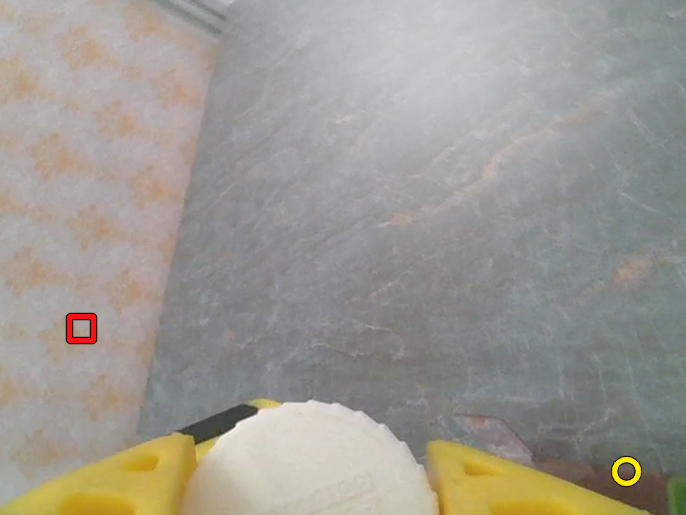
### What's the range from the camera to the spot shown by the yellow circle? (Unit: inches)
9.6 inches

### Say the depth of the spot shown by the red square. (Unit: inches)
26.0 inches

